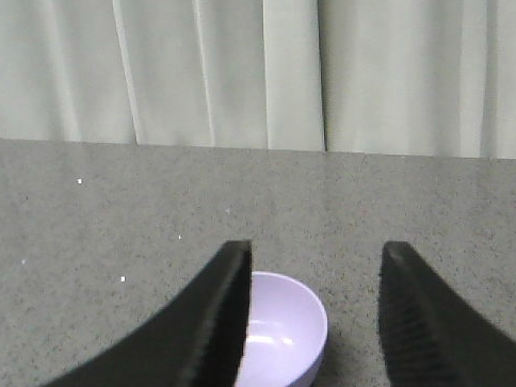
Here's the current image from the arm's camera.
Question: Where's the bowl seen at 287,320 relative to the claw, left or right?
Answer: left

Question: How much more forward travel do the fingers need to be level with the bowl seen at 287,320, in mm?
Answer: 258

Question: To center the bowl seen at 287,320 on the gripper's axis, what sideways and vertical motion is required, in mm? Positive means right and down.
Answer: [-23, 219]

